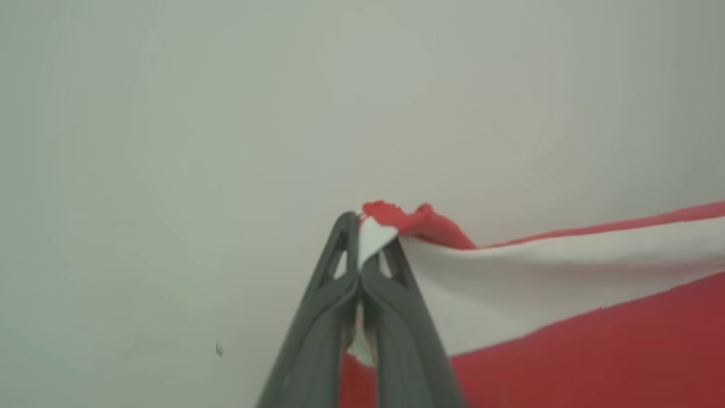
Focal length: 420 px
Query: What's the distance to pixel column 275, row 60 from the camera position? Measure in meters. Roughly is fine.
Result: About 0.27 meters from the camera.
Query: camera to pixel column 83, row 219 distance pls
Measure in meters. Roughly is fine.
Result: It's 0.21 meters away.
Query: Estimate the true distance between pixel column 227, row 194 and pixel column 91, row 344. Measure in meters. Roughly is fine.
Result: Approximately 0.11 meters.
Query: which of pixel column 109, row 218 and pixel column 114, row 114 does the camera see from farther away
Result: Pixel column 114, row 114, it's more distant.
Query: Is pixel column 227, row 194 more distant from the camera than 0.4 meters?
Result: No.
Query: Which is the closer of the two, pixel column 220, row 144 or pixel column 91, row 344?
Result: That would be pixel column 91, row 344.
